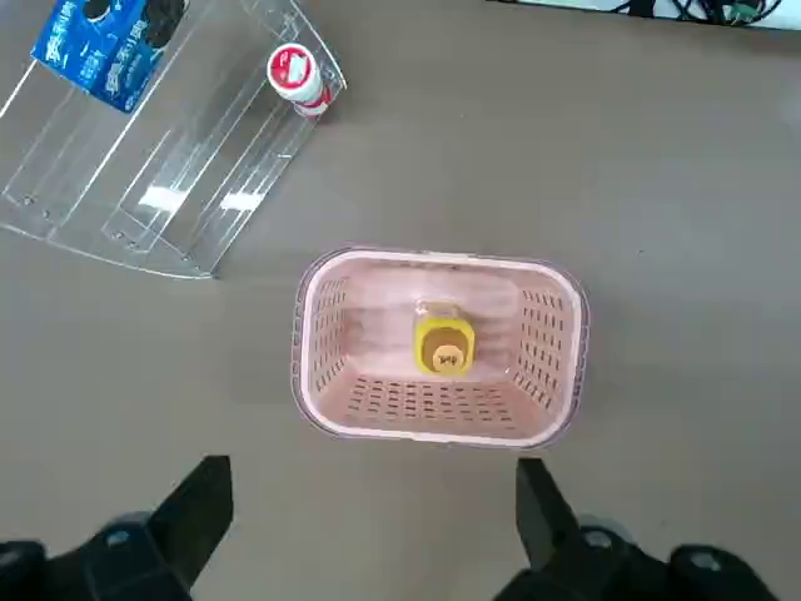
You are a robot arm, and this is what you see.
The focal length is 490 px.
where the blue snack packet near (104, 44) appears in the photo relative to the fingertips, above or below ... Above.
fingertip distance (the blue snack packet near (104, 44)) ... 16.5 in.
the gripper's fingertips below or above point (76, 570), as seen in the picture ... Above.
